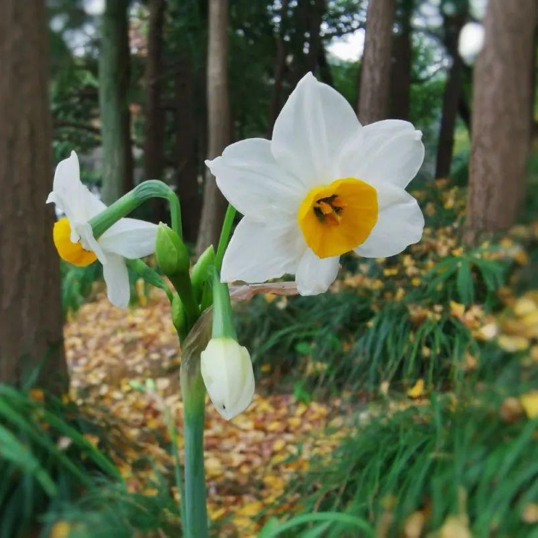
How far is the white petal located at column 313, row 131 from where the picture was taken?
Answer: I'd estimate 14.5 cm.
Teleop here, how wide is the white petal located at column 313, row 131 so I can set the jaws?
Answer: 1.4 cm
